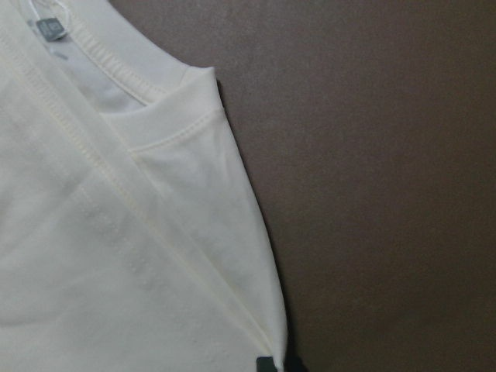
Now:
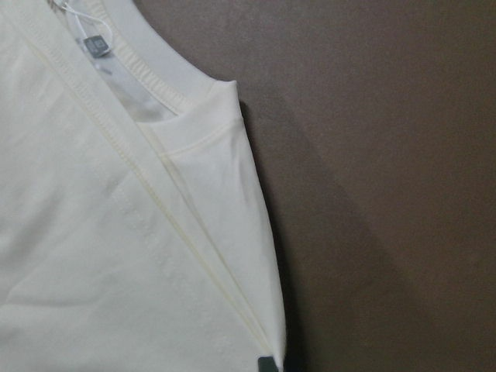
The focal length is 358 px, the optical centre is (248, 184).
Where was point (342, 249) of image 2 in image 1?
[363, 268]
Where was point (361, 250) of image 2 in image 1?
[386, 268]
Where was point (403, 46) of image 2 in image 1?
[428, 28]
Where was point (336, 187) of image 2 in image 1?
[354, 192]
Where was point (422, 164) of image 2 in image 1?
[456, 165]
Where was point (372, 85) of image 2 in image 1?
[393, 73]
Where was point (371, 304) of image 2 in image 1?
[400, 334]
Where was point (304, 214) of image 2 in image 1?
[316, 225]
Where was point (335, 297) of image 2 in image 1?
[356, 326]
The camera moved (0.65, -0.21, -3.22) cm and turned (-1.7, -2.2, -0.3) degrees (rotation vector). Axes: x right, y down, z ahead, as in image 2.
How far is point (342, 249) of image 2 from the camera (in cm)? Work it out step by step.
In image 1: (363, 268)
Lens distortion: small
Without the rotation = (363, 268) rotated by (1.7, 2.2, 0.3) degrees = (377, 259)
Shift in x = 377 - 342 = 35 px
Pixels from centre = 377 - 248 = 129 px
Depth = (focal length · move right - pixels from centre · move ahead) / shift = (358 · 0.65 - 129 · (-3.22)) / 35 = (232.7 - (-415.38)) / 35 = 648.08 / 35 = 18.5 cm
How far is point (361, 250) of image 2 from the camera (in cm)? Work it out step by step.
In image 1: (386, 268)
Lens distortion: small
Without the rotation = (386, 268) rotated by (1.7, 2.2, 0.3) degrees = (401, 259)
Shift in x = 401 - 361 = 40 px
Pixels from centre = 401 - 248 = 153 px
Depth = (focal length · move right - pixels from centre · move ahead) / shift = (358 · 0.65 - 153 · (-3.22)) / 40 = (232.7 - (-492.66)) / 40 = 725.36 / 40 = 18.1 cm
